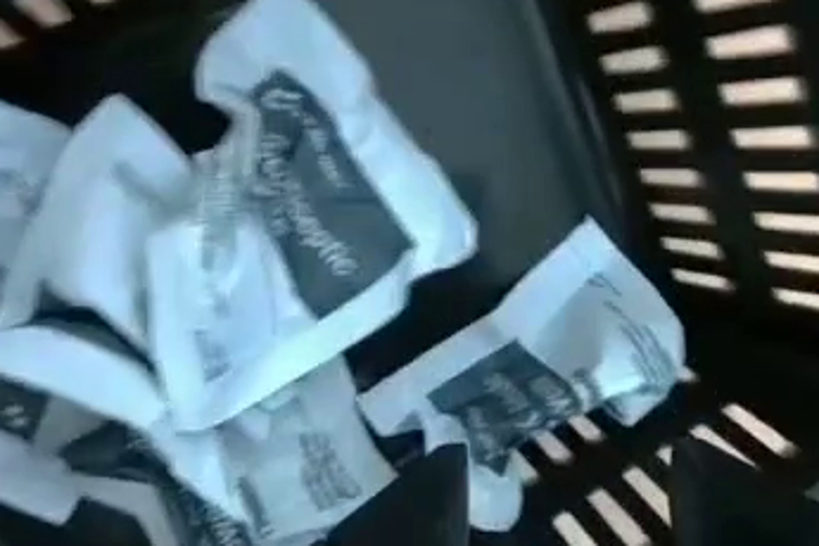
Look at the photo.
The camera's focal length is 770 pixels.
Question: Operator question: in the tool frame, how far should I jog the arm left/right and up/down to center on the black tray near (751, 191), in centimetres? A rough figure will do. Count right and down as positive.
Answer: 3, -4

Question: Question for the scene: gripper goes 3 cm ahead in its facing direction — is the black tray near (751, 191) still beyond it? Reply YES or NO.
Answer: NO

